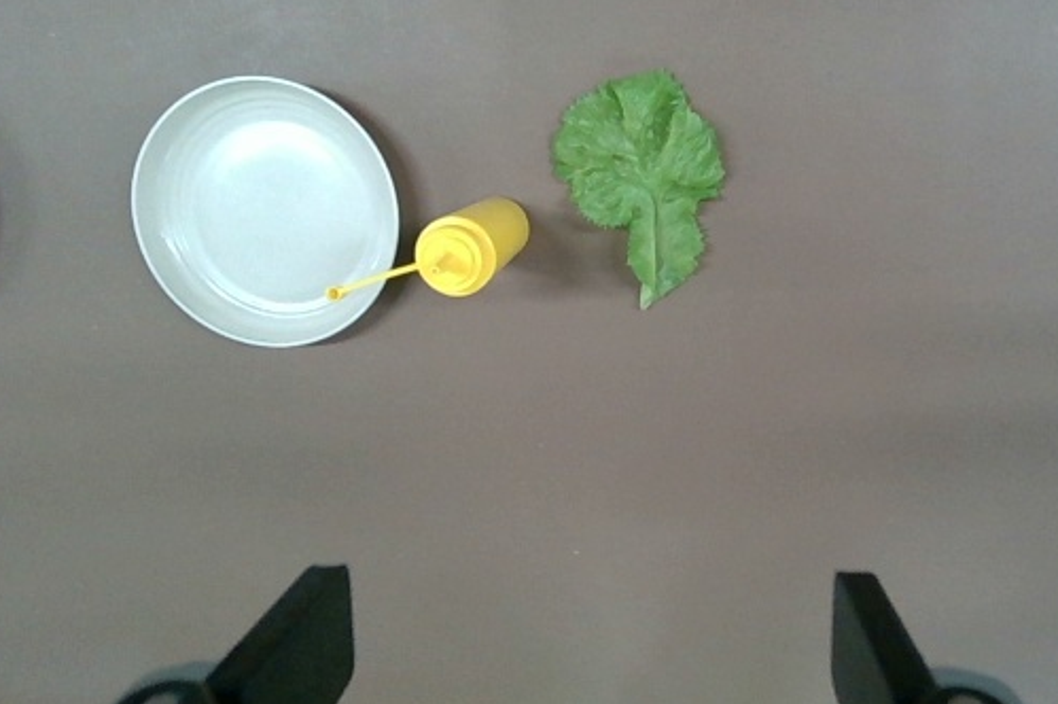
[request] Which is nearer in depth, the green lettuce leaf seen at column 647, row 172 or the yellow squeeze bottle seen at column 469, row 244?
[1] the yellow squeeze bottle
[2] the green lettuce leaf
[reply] 1
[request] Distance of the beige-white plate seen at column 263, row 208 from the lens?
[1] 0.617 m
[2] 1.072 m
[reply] 1
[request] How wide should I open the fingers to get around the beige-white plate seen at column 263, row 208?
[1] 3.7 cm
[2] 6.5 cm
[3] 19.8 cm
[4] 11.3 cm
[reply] 3
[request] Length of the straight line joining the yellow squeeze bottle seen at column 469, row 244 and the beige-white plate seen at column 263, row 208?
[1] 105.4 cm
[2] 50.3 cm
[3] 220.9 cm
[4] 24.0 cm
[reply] 4
